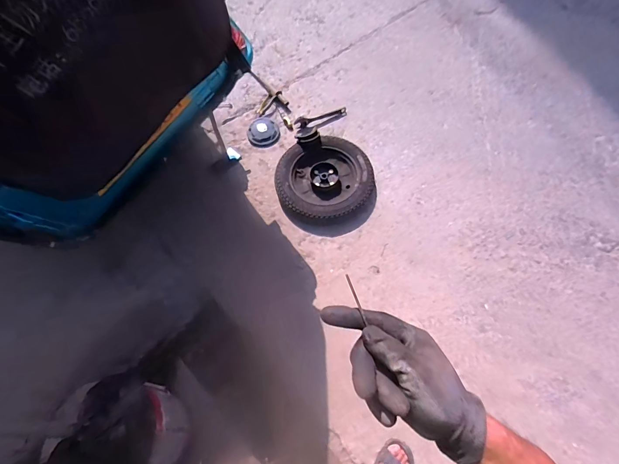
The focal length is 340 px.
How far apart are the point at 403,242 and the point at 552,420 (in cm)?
83.0

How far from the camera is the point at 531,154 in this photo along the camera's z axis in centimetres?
166.4

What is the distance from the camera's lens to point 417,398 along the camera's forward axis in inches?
11.78

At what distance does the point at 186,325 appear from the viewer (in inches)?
54.20

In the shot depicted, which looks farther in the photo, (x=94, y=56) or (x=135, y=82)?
(x=135, y=82)

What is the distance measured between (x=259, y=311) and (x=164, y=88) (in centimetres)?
89.9

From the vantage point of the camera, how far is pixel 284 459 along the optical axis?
1.209 m

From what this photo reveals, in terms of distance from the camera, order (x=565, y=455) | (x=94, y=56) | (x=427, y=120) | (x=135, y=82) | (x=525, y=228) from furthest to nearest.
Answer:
(x=427, y=120) > (x=525, y=228) > (x=565, y=455) > (x=135, y=82) > (x=94, y=56)

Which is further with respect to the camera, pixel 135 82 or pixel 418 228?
pixel 418 228

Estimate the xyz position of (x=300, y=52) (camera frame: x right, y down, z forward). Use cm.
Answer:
(-5.1, -107.3, 204.5)

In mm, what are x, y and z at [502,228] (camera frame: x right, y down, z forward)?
(851, -14, 1508)

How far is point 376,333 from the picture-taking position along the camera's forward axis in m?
0.331

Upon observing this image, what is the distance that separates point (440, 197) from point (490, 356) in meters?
0.696

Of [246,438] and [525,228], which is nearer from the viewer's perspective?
[246,438]

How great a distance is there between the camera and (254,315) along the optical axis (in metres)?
1.425

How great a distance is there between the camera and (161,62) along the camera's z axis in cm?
88.2

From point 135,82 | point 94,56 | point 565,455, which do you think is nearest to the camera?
point 94,56

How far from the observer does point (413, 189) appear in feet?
5.209

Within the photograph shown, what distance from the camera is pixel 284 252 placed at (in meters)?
1.493

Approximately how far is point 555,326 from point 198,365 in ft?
4.626

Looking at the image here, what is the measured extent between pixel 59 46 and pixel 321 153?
1056 mm

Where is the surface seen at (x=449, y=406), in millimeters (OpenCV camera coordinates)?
(123, 154, 300)

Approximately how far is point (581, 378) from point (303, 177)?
4.425 feet
